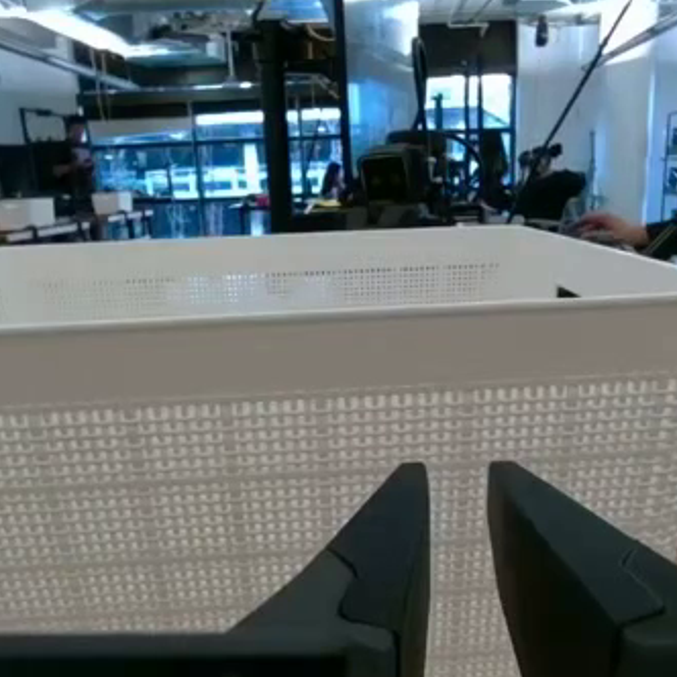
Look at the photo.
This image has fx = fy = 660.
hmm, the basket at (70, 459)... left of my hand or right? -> Left
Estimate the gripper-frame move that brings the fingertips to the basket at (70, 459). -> 10.3 cm to the left / 3.4 cm down / 7.2 cm forward
